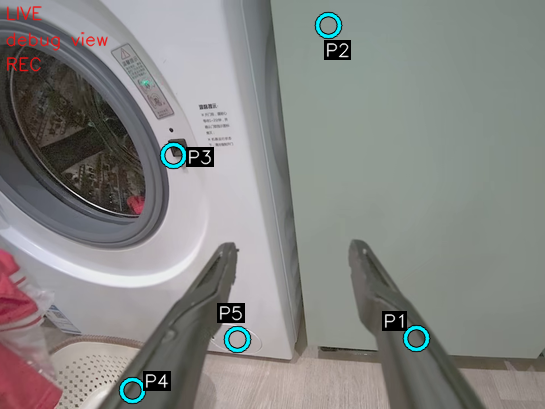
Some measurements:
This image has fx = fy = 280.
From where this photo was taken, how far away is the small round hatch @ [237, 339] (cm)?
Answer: 55.1 cm
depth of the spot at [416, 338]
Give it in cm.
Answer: 6.3 cm
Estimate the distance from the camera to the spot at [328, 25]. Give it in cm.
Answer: 24.1 cm
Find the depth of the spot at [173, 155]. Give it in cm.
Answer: 36.1 cm
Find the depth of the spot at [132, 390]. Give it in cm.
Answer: 5.4 cm
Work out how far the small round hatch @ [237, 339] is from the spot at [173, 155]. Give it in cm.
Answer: 38.3 cm
